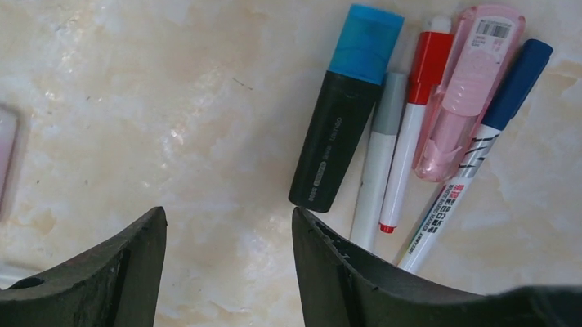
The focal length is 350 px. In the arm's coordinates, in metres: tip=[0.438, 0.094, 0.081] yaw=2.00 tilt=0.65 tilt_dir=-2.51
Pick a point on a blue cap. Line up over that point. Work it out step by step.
Blue cap: at (372, 28)
Going straight down, the gripper lands at: (246, 175)
Error right in the picture ≈ 0.059 m
Error up in the picture ≈ 0.079 m
Picture right, in the arm's axes = (cos(yaw), sin(yaw)) = (cos(2.00), sin(2.00)) = (-0.416, 0.909)
Picture up, in the arm's axes = (-sin(yaw), cos(yaw)) = (-0.909, -0.416)
Move = error right · picture right + error up · picture up = 0.059 · (-0.416, 0.909) + 0.079 · (-0.909, -0.416) = (-0.096, 0.021) m
Target = tip + move = (0.438, 0.094) + (-0.096, 0.021) = (0.342, 0.115) m
Length of the move = √((-0.096)² + 0.021²) = 0.098 m
Lined up before moving (within 0.02 m)? 0.098 ≥ 0.02, so no
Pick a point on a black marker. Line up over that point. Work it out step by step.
Black marker: at (350, 89)
Going straight down, the gripper lands at: (246, 175)
Error right in the picture ≈ 0.052 m
Error up in the picture ≈ 0.050 m
Picture right, in the arm's axes = (cos(yaw), sin(yaw)) = (cos(2.00), sin(2.00)) = (-0.416, 0.909)
Picture up, in the arm's axes = (-sin(yaw), cos(yaw)) = (-0.909, -0.416)
Move = error right · picture right + error up · picture up = 0.052 · (-0.416, 0.909) + 0.050 · (-0.909, -0.416) = (-0.067, 0.026) m
Target = tip + move = (0.438, 0.094) + (-0.067, 0.026) = (0.371, 0.120) m
Length of the move = √((-0.067)² + 0.026²) = 0.072 m
Lined up before moving (within 0.02 m)? 0.072 ≥ 0.02, so no
